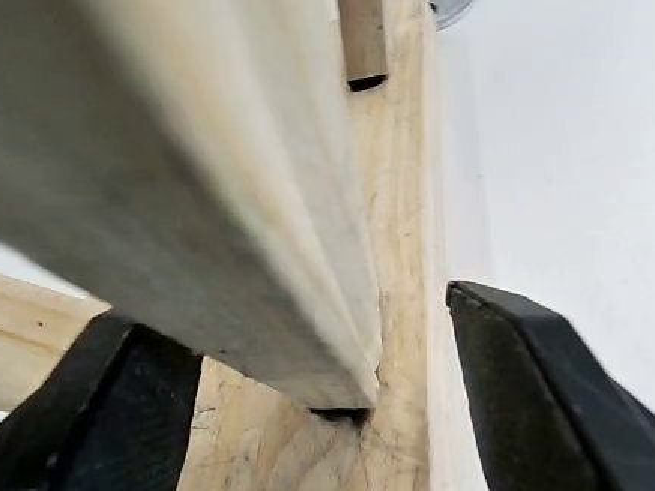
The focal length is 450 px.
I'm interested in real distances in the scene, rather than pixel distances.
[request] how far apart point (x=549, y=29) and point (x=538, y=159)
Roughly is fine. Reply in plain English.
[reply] Approximately 86 mm.
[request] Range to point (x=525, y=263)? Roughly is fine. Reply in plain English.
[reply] About 155 mm from the camera.
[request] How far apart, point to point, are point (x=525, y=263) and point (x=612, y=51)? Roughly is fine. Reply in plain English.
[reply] Somewhere around 114 mm.
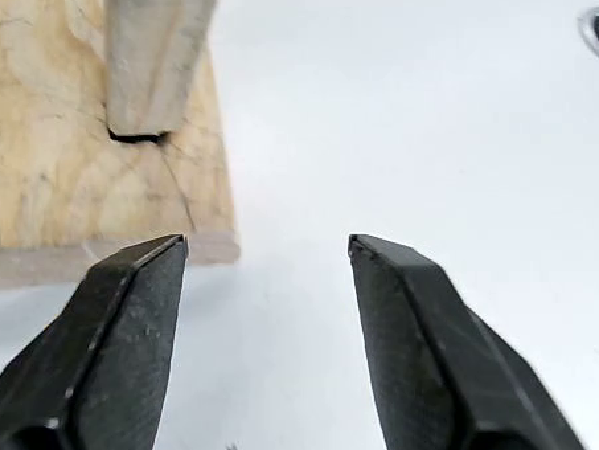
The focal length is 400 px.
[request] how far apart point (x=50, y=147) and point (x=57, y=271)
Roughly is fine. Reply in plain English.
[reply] Approximately 35 mm.
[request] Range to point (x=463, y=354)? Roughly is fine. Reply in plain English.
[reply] About 60 mm from the camera.
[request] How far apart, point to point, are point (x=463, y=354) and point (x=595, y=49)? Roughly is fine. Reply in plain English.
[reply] Somewhere around 217 mm.
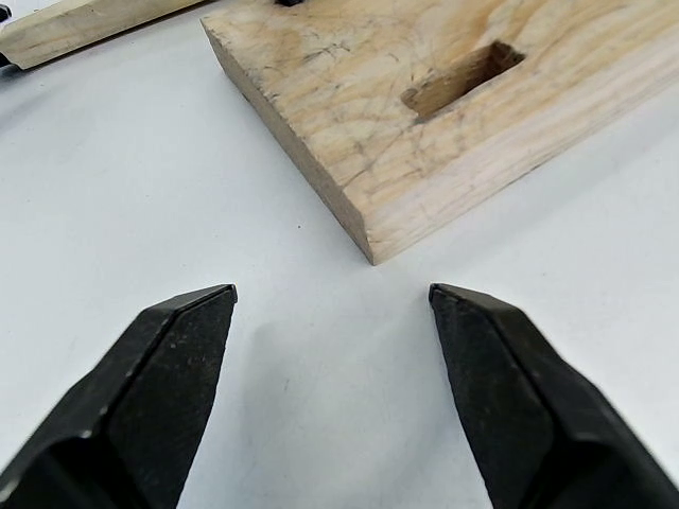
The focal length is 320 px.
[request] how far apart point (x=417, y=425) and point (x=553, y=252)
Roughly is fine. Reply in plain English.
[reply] Approximately 70 mm.
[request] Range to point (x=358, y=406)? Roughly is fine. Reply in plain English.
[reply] About 94 mm from the camera.
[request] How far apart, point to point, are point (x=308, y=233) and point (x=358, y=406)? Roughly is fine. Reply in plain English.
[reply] Somewhere around 64 mm.
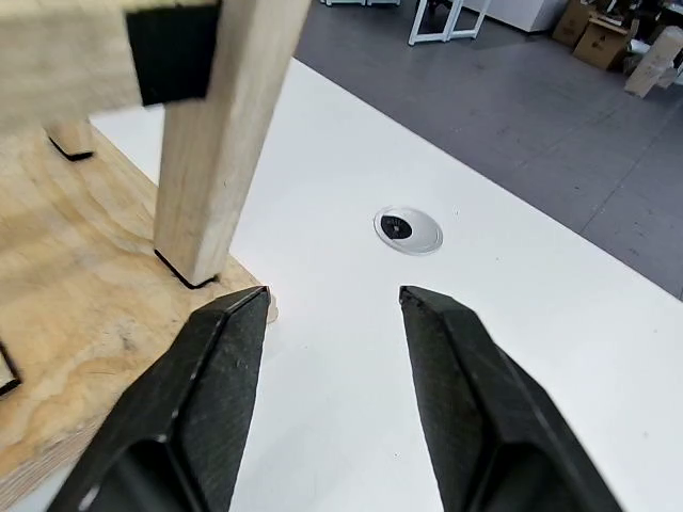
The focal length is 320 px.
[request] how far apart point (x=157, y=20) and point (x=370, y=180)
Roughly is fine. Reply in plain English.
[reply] Approximately 239 mm.
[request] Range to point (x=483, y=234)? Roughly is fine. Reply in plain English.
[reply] About 282 mm from the camera.
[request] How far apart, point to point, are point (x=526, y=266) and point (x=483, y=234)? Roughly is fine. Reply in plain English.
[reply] Somewhere around 43 mm.
